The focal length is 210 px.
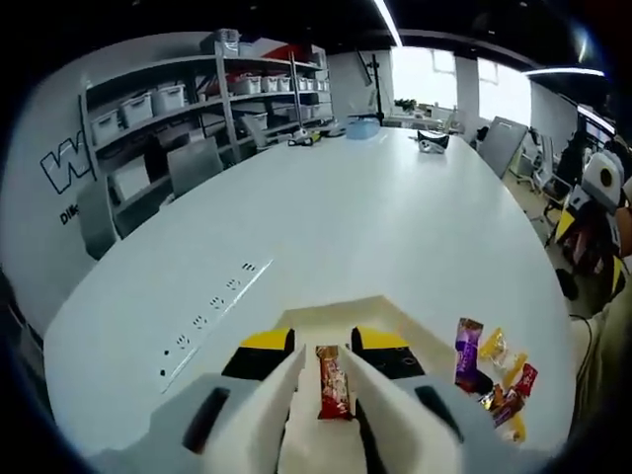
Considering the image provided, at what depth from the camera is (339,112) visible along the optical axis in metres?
3.98

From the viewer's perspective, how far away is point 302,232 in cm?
39.7

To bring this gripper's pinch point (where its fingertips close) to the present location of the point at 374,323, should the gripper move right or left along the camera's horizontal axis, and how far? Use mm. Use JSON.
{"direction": "right", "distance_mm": 65}

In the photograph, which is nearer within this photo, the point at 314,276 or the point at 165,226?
the point at 314,276

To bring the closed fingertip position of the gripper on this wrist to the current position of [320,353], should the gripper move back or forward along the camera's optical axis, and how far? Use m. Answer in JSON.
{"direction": "forward", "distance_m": 0.069}

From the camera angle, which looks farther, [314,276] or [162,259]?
[162,259]

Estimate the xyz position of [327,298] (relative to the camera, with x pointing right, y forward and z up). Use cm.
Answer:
(0.9, 27.0, -8.2)

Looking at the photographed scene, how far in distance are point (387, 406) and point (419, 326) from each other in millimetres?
169

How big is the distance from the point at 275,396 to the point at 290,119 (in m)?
3.85

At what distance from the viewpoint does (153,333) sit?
0.22m

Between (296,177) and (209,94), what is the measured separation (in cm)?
243.3

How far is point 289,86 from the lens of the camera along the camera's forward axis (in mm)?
2600

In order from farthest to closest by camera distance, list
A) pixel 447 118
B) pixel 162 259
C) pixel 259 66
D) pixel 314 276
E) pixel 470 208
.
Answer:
pixel 447 118 > pixel 259 66 > pixel 470 208 > pixel 162 259 > pixel 314 276

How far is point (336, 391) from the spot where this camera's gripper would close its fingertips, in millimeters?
99

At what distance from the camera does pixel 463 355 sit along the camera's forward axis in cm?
15.6

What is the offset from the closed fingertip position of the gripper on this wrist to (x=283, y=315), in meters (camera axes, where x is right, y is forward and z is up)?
(-0.038, 0.093, -0.037)

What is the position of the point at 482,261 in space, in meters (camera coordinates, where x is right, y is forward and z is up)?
(0.278, 0.277, -0.042)

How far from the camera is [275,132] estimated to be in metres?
2.66

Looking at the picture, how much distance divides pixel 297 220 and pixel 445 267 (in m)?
0.30

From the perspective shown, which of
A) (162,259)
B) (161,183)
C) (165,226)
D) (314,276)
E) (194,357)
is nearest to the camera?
(194,357)

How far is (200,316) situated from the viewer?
0.26m

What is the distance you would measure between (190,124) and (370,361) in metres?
2.78

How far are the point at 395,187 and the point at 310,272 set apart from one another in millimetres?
354

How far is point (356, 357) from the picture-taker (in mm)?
74

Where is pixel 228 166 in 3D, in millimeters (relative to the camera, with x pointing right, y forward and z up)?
(-1012, 2050, 777)

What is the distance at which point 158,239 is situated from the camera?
453 millimetres
